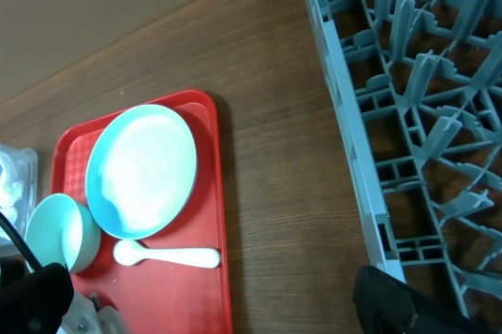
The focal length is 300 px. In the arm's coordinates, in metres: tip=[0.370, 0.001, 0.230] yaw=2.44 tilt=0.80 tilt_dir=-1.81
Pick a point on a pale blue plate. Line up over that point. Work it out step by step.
Pale blue plate: at (141, 168)
Where the gripper would land: (311, 261)
Offset right in the image ≈ -0.218 m
Offset up in the image ≈ 0.121 m
Image right, in the arm's axes = (cos(yaw), sin(yaw)) = (cos(2.44), sin(2.44)) = (-0.764, 0.645)
Image up, in the arm's axes = (-sin(yaw), cos(yaw)) = (-0.645, -0.764)
Move = offset right · image right + offset up · image up = -0.218 · (-0.764, 0.645) + 0.121 · (-0.645, -0.764) = (0.089, -0.233) m
New position = tip + move = (0.370, 0.001) + (0.089, -0.233) = (0.459, -0.232) m
Distance to move = √(0.089² + (-0.233)²) = 0.249 m
Lined up to begin with (within 0.02 m)? 0.249 ≥ 0.02, so no
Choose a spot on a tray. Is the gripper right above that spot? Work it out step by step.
Tray: at (169, 297)
Where the gripper would land: (311, 261)
Offset right in the image ≈ -0.168 m
Offset up in the image ≈ -0.045 m
Image right, in the arm's axes = (cos(yaw), sin(yaw)) = (cos(2.44), sin(2.44)) = (-0.764, 0.645)
Image up, in the arm's axes = (-sin(yaw), cos(yaw)) = (-0.645, -0.764)
Move = offset right · image right + offset up · image up = -0.168 · (-0.764, 0.645) + (-0.045) · (-0.645, -0.764) = (0.157, -0.074) m
New position = tip + move = (0.370, 0.001) + (0.157, -0.074) = (0.527, -0.073) m
Distance to move = √(0.157² + (-0.074)²) = 0.174 m
Lined up (within 0.02 m)? 0.174 ≥ 0.02, so no
